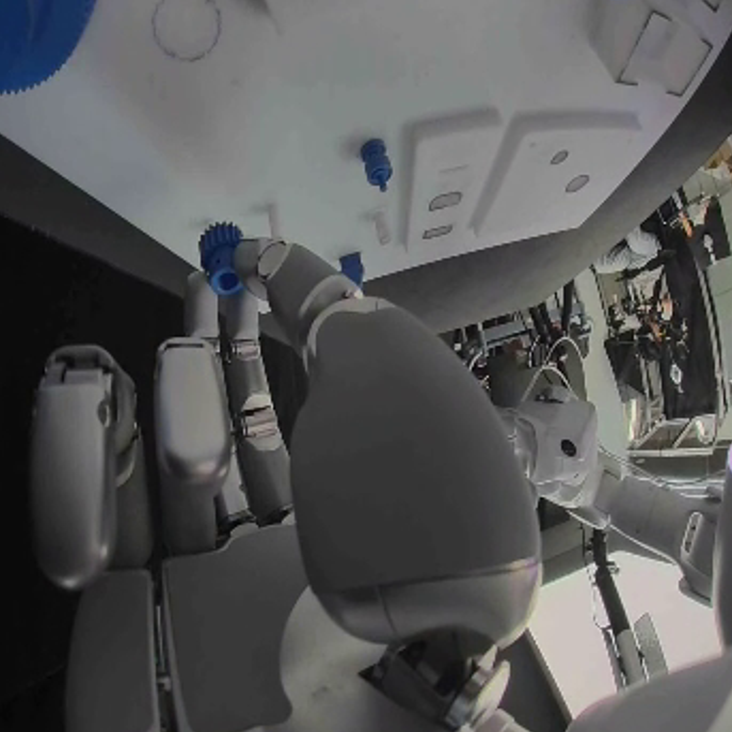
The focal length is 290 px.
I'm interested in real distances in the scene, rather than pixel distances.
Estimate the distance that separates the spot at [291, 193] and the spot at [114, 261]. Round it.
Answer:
13 centimetres
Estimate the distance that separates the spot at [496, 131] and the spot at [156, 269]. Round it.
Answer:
23 centimetres
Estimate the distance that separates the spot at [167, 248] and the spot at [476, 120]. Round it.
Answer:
20 centimetres
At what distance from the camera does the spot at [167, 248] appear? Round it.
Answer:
15 centimetres
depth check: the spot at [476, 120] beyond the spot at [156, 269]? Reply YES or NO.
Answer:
NO
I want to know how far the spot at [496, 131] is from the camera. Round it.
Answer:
13 centimetres
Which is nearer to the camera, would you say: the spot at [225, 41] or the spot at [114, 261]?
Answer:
the spot at [225, 41]
